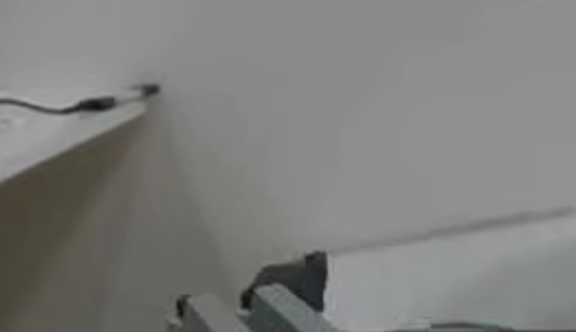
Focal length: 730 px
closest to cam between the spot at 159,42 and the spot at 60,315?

the spot at 159,42

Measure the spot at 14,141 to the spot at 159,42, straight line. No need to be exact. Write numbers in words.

eighteen centimetres

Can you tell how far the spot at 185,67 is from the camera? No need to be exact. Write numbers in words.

eighty-two centimetres

